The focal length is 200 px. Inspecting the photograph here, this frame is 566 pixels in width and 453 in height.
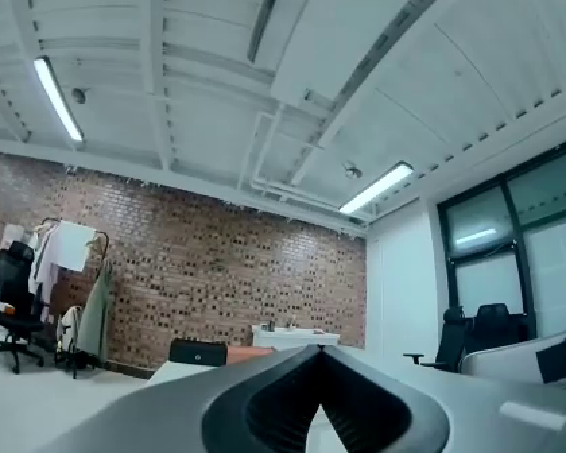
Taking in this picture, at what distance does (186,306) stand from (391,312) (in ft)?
8.90

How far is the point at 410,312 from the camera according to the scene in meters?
2.13

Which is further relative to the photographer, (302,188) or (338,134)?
(302,188)

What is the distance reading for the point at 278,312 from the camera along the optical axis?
8.421ft

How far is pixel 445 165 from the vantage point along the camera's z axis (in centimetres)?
204.6

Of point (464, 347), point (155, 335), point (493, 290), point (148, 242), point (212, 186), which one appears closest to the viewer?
point (464, 347)

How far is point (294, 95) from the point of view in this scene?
1465 mm

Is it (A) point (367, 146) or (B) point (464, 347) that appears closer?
(B) point (464, 347)

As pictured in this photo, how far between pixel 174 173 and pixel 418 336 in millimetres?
3905

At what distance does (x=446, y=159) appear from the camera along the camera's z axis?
6.555 ft

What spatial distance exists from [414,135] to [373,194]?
2.685ft

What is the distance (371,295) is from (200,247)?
263.4 cm

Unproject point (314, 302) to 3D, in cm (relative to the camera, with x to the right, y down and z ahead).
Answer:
(43.9, 109.5, 276.1)

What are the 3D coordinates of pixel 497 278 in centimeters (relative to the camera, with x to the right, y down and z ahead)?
(233.3, 51.3, 144.6)

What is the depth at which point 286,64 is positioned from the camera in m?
1.26

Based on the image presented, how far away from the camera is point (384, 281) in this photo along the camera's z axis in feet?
8.99

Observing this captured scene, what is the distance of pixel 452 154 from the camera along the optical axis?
6.259 ft

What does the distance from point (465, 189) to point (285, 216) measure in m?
2.59

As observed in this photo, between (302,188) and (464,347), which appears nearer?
(464,347)

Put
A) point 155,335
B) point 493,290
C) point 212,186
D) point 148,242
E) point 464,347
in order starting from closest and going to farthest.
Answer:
point 464,347 < point 493,290 < point 155,335 < point 148,242 < point 212,186

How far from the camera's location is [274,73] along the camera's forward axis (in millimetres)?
1631

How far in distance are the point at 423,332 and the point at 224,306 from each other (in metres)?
2.47

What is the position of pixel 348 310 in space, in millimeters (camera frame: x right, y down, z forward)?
(995, 1307, 2865)
